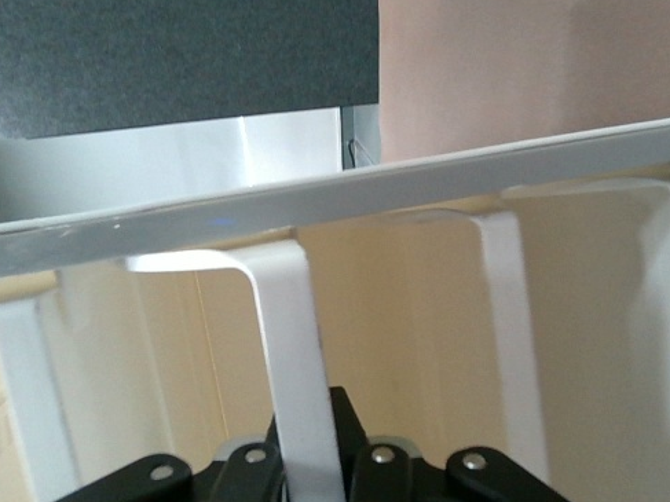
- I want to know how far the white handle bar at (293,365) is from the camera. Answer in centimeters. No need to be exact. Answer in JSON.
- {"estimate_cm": 12}
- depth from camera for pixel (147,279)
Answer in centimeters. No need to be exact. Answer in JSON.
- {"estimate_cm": 20}
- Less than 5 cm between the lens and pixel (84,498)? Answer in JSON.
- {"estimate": false}
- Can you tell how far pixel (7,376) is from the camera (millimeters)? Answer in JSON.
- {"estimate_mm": 140}
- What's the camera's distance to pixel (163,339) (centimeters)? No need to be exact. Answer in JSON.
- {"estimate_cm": 21}
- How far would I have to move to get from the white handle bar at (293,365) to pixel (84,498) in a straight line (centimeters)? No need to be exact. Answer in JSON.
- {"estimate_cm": 5}
